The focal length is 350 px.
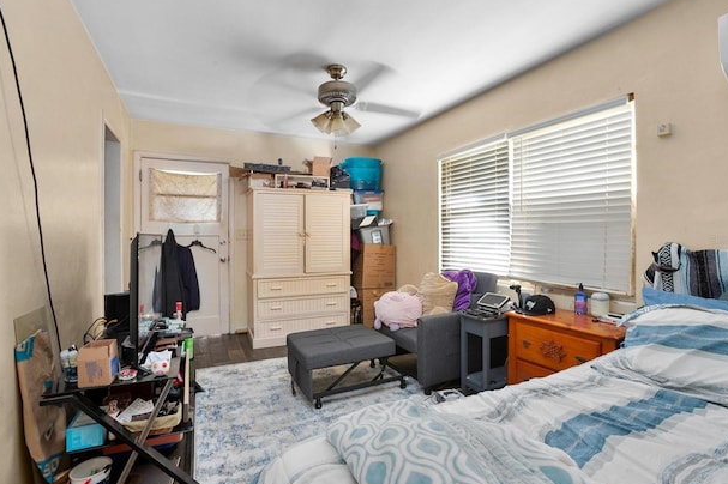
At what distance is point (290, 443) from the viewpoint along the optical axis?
211 centimetres

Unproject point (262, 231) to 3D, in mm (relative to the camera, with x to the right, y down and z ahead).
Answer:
(-1172, -119, 4057)

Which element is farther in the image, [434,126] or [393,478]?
[434,126]

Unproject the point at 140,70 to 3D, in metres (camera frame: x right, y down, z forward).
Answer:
(-1.78, -1.38, 2.82)

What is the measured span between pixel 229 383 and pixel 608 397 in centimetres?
272

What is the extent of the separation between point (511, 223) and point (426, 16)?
1753 millimetres

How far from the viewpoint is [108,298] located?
2207 millimetres

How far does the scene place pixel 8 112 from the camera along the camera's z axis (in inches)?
48.6

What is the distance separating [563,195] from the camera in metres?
2.59

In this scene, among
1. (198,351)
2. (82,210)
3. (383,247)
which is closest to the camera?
(82,210)

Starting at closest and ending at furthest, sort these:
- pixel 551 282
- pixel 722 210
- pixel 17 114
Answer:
pixel 17 114
pixel 722 210
pixel 551 282

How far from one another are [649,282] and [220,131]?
4488 mm

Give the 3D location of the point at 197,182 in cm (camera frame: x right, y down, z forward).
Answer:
(-202, -72, 429)

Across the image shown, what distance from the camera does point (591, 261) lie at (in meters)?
2.40

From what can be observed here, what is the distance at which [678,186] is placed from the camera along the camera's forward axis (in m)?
1.94

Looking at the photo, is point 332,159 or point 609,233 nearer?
point 609,233

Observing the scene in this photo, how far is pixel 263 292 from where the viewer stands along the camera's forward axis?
4022mm

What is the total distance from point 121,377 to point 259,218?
2807 mm

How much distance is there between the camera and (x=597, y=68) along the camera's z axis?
7.57 feet

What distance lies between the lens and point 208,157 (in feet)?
14.2

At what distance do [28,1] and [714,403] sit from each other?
299 cm

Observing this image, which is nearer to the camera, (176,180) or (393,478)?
(393,478)

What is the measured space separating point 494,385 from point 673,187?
1688 millimetres
